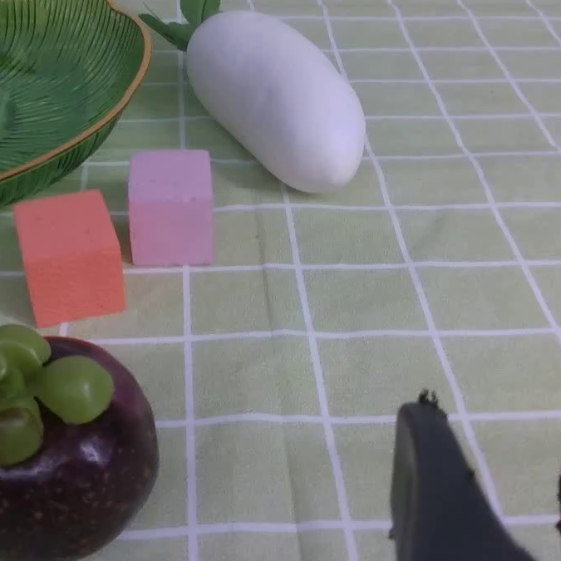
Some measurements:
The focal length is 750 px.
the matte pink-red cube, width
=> 0.035 m
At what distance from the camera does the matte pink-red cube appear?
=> 0.273 m
